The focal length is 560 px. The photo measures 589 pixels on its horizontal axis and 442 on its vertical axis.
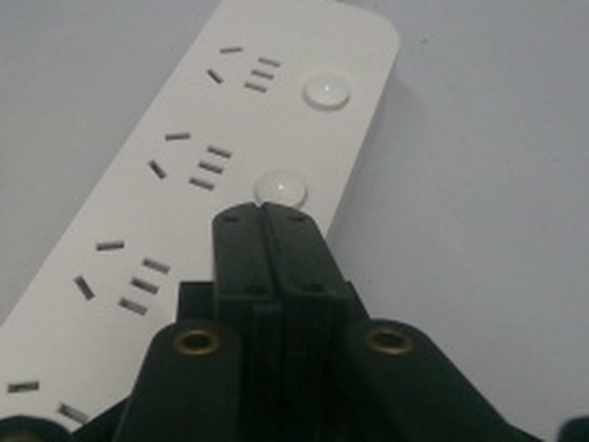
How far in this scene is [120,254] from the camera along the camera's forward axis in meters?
0.15

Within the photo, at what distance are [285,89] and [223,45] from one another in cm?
3.0

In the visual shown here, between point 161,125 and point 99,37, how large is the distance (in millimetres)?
92

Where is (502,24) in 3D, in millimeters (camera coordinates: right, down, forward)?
(89, -86, 264)

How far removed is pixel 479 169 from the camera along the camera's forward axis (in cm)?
21.9

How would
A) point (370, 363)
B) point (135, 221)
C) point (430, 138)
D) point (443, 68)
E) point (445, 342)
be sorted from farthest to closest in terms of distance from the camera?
point (443, 68) > point (430, 138) > point (445, 342) > point (135, 221) > point (370, 363)

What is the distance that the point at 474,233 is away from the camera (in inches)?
8.02

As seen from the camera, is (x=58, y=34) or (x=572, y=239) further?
(x=58, y=34)

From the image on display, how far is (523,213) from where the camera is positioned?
21.1cm

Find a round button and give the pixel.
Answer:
(324, 94)

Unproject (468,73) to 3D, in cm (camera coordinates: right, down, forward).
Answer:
(7.0, -6.1, 24.5)

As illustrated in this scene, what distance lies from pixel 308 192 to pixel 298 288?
0.298 feet

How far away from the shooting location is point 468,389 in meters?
0.07

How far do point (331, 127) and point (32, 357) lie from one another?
11.1cm

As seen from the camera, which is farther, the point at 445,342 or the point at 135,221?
the point at 445,342

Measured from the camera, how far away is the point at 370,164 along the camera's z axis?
0.705 feet

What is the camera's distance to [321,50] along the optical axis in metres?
0.20

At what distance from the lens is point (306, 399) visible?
0.08 metres
